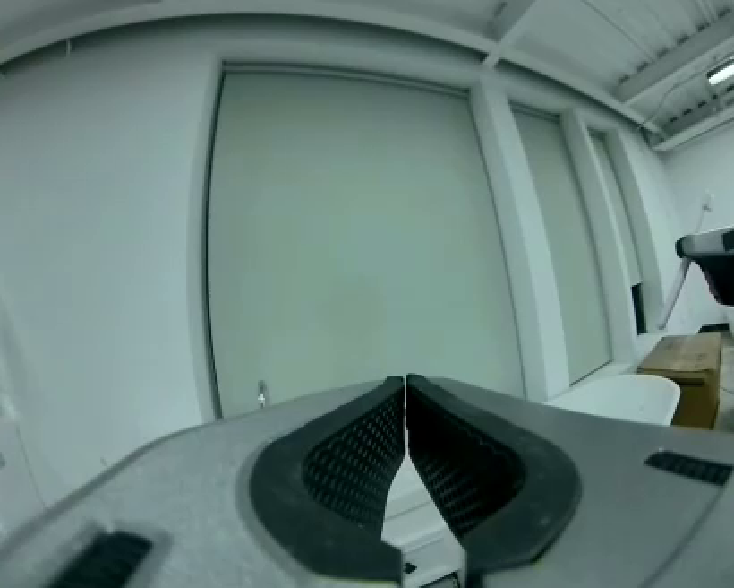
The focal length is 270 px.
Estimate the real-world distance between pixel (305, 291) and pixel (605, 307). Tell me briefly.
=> Close to 2230 millimetres.
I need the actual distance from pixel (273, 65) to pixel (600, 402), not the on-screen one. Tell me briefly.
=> ~2566 millimetres
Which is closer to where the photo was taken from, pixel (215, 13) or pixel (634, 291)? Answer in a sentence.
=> Pixel (215, 13) is nearer the lens.
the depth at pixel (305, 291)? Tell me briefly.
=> Looks like 1184 millimetres.
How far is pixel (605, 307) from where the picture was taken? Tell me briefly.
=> Around 1722 millimetres.
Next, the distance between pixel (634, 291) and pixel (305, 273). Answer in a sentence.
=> It comes to 2919 millimetres.
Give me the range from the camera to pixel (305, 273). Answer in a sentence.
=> The depth is 1185 millimetres.
